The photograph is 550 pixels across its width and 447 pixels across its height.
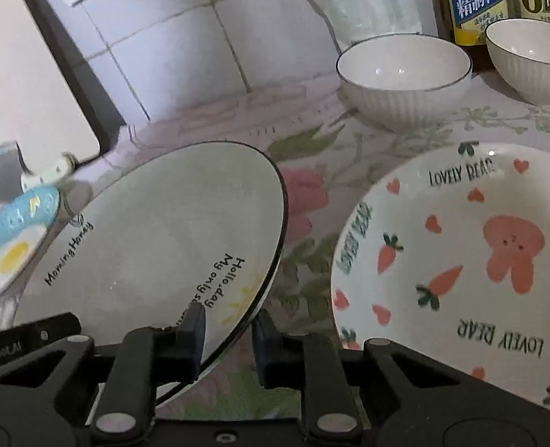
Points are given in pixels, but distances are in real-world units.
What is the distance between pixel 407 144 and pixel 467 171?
8.1 cm

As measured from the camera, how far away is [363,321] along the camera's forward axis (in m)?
0.19

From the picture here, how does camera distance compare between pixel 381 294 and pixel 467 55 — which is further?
pixel 467 55

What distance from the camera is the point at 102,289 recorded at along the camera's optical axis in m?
0.20

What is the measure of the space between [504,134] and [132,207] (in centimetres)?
30.8

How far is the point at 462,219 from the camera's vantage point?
0.737 ft

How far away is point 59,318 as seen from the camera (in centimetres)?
16.4

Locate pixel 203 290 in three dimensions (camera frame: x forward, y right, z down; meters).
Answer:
(0.176, -0.034, 0.032)

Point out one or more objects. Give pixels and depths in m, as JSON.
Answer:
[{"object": "carrot plate", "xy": [482, 264], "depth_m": 0.200}]

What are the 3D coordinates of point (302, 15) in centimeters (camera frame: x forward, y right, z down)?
(39.0, 3.8, -24.4)

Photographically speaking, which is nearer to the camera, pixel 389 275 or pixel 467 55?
pixel 389 275

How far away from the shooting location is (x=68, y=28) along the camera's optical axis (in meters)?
0.39

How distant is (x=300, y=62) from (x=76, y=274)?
0.36 m

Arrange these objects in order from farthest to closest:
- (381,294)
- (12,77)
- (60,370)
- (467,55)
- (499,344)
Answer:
1. (12,77)
2. (467,55)
3. (381,294)
4. (499,344)
5. (60,370)

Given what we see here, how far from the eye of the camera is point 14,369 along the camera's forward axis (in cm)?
6.4

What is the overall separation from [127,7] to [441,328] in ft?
1.51

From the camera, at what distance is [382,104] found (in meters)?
0.27

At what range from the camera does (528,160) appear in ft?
0.70
